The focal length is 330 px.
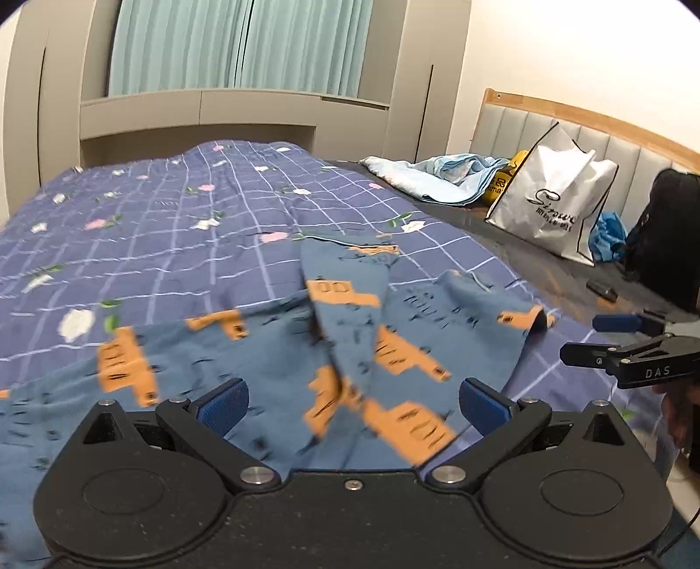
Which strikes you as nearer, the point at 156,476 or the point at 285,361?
the point at 156,476

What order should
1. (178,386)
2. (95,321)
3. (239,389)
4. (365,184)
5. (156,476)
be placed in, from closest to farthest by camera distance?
(156,476) → (239,389) → (178,386) → (95,321) → (365,184)

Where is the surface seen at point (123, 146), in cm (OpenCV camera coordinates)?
(-127.3, -86.7, 130.9)

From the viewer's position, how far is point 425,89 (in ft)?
5.920

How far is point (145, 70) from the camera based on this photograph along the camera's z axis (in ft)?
4.337

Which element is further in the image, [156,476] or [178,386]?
[178,386]

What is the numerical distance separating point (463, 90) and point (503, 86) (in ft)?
1.198

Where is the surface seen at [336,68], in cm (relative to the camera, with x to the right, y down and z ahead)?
(-13.5, -166.3, 187.7)

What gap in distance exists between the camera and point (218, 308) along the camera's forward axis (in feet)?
0.959

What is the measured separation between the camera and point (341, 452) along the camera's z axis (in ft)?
0.556

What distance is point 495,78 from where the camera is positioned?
1590mm

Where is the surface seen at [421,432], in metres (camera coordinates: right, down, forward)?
(0.041, 0.079, 0.190)

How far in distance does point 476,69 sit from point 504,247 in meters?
1.849

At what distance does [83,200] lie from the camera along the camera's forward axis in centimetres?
54.2

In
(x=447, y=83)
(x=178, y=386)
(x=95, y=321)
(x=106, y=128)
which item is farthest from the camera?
(x=447, y=83)

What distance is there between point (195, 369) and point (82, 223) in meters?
0.480

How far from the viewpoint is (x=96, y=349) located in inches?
8.46

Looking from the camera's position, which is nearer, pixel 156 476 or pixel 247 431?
pixel 156 476

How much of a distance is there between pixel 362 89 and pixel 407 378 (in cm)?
239.0

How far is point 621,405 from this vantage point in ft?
0.751

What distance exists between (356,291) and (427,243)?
0.799ft

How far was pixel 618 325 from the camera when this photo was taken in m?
0.243

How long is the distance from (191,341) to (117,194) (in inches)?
24.30
